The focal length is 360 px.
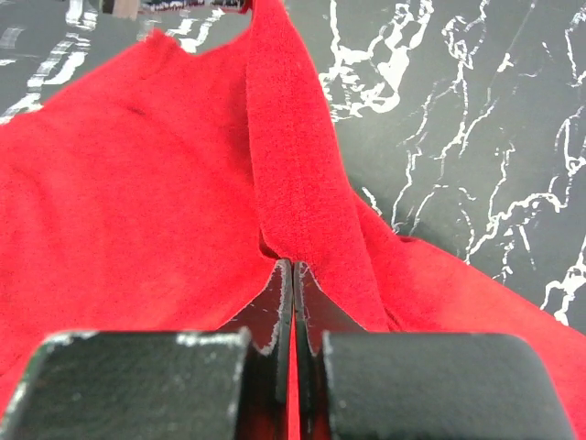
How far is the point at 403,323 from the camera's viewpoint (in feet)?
0.747

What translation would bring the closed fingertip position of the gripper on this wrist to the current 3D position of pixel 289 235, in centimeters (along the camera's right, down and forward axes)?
(-0.2, -1.3, 4.1)

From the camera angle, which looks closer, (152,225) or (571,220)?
(152,225)

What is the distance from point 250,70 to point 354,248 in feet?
0.382

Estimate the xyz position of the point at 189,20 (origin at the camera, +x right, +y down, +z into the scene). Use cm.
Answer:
(-7.0, -13.4, 23.5)

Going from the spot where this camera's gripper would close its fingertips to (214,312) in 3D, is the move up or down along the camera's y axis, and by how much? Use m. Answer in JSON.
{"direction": "down", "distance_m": 0.035}

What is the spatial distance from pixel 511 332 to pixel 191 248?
0.210 metres

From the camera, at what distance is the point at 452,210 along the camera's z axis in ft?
0.808

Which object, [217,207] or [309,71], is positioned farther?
[217,207]

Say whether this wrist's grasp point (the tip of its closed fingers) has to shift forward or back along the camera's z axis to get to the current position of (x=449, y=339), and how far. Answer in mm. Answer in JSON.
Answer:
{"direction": "back", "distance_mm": 115}

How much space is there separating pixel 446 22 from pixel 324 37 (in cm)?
9.1

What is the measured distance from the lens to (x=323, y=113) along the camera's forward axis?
204 millimetres

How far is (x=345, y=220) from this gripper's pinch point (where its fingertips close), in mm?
64

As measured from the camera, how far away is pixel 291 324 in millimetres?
89

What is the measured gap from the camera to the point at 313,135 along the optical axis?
0.663 ft

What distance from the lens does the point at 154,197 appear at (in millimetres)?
220

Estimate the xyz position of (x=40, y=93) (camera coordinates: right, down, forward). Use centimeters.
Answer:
(-16.0, -8.2, 22.1)

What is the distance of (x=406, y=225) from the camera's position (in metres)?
0.242

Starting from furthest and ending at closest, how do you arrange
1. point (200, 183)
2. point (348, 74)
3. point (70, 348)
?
point (348, 74) → point (200, 183) → point (70, 348)

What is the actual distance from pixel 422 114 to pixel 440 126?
0.051 ft

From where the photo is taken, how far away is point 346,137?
0.792ft

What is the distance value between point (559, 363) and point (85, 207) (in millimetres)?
316

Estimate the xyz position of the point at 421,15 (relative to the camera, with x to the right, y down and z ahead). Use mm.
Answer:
(89, -149, 254)

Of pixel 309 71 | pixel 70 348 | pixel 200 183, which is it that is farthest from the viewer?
pixel 200 183

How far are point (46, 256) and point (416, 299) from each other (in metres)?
0.227

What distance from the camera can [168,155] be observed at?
0.222 metres

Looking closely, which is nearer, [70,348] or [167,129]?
[70,348]
